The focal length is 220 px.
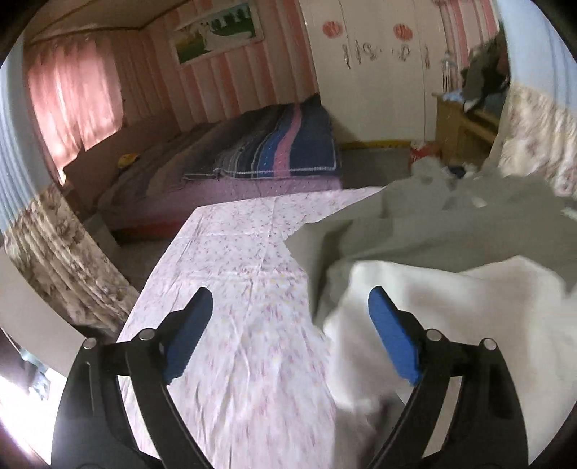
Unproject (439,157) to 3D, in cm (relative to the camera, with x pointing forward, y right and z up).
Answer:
(154.4, 130.7, 63.6)

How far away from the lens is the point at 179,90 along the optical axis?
2477 mm

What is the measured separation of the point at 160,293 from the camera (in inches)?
10.81

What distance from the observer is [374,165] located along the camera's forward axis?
196.3 cm

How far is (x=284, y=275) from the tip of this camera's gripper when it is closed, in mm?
131

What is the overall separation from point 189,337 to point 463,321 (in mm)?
192

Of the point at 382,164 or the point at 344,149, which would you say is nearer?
the point at 382,164

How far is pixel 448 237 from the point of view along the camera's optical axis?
19.2 cm

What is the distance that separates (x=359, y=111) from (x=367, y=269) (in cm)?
238.4

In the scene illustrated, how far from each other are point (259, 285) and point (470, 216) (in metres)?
0.27

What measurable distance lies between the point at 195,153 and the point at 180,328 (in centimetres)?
170.9

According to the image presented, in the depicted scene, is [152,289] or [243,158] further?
[243,158]

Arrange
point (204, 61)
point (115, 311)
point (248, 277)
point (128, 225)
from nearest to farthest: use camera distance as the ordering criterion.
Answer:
point (248, 277)
point (115, 311)
point (128, 225)
point (204, 61)

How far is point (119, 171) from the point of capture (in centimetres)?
181.3

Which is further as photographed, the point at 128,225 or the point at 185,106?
the point at 185,106

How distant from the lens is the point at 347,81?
185.5 centimetres

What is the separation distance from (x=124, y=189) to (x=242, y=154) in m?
1.10

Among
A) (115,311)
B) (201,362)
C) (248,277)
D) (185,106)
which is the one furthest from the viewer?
(185,106)

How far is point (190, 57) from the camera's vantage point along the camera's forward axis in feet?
7.04

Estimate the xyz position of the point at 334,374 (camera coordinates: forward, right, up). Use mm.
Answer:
(126, 31, -97)

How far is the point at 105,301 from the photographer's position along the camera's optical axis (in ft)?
2.75

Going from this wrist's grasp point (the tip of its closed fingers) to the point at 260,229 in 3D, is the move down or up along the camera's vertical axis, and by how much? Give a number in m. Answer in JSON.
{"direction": "up", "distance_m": 0.037}

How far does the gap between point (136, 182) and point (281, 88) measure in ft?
6.87

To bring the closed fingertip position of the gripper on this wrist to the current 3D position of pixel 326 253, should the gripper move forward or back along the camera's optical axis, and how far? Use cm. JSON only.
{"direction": "forward", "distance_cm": 7.6}

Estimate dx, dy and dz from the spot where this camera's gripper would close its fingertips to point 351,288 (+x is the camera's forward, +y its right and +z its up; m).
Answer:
(0.037, 0.049, -0.010)

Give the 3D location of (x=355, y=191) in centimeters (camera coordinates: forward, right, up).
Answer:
(36.7, 11.4, 6.8)

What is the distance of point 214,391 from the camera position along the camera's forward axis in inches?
6.42
